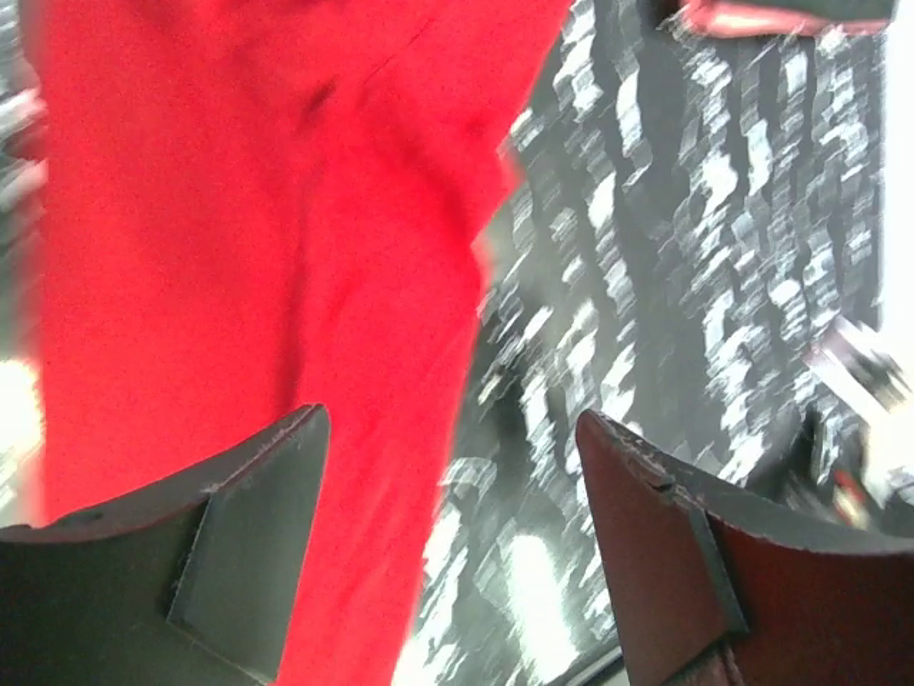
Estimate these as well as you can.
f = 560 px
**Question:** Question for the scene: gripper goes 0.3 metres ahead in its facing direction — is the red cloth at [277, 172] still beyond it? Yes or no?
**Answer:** no

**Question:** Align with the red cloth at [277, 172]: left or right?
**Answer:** left

